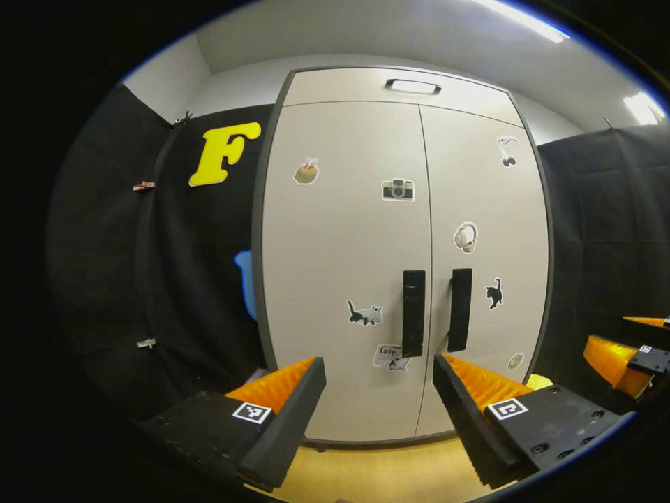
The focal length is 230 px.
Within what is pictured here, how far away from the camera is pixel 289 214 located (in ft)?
1.095

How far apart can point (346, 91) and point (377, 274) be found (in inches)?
15.80

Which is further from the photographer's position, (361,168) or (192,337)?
(192,337)

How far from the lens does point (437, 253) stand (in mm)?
308

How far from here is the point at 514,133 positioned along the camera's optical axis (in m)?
0.294

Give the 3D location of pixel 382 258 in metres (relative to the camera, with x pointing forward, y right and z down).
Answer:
(0.317, 0.069, 0.011)

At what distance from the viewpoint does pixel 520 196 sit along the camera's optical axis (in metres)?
0.288

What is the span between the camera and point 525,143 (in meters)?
0.288

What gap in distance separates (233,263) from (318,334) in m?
0.553

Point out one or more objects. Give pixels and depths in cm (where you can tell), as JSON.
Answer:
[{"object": "light wooden floor", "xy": [376, 471]}, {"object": "horizontal handle", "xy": [414, 85]}, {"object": "pale grey double-door shoe cabinet", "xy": [349, 230], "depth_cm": 32.4}]

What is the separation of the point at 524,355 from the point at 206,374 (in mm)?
1135

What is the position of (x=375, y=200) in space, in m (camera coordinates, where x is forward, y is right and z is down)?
(0.321, 0.059, -0.086)

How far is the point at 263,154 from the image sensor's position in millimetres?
342

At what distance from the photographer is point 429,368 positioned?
30.3 centimetres

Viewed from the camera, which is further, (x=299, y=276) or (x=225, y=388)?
(x=225, y=388)

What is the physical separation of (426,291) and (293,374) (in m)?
0.250

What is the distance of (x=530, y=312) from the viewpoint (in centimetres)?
27.8
